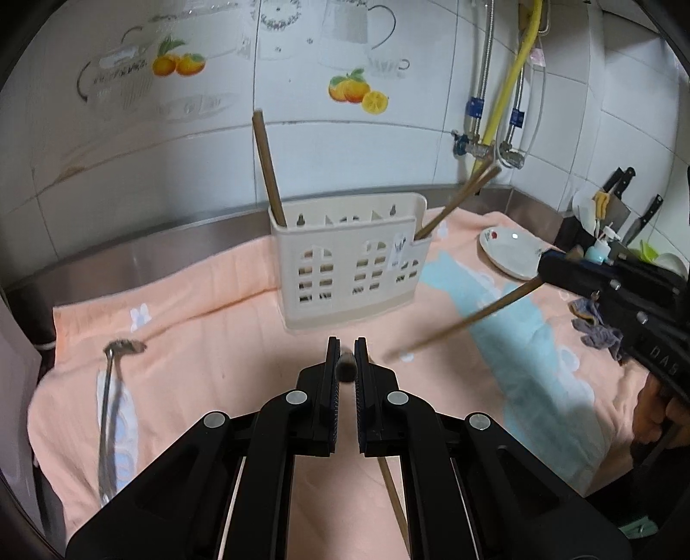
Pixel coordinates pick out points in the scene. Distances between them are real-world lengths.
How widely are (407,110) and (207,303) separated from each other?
0.407m

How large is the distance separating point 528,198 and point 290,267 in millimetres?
636

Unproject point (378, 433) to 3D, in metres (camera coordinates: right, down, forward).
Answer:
(0.009, 0.045, 0.067)

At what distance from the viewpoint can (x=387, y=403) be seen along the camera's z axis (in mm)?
76

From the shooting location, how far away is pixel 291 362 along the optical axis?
278mm

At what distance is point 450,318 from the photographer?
354mm

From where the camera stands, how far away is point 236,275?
0.319 meters

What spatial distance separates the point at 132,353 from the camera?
0.226m

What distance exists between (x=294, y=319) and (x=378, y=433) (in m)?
0.245

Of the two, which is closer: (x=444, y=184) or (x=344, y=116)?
(x=344, y=116)

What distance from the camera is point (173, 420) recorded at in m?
0.197

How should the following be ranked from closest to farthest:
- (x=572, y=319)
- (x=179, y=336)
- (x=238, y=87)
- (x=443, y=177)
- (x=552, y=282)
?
(x=552, y=282) < (x=238, y=87) < (x=179, y=336) < (x=572, y=319) < (x=443, y=177)

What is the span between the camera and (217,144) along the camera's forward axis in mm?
264

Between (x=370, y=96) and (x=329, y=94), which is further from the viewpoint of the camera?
(x=370, y=96)

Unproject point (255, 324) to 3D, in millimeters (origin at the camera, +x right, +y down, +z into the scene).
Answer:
(-114, 57, 315)

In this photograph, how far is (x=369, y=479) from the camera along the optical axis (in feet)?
0.603

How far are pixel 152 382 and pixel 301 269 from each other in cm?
21.8

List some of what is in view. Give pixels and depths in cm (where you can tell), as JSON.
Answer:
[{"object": "loose chopstick", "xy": [395, 508]}, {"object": "held chopstick", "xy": [346, 371], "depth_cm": 12.0}]
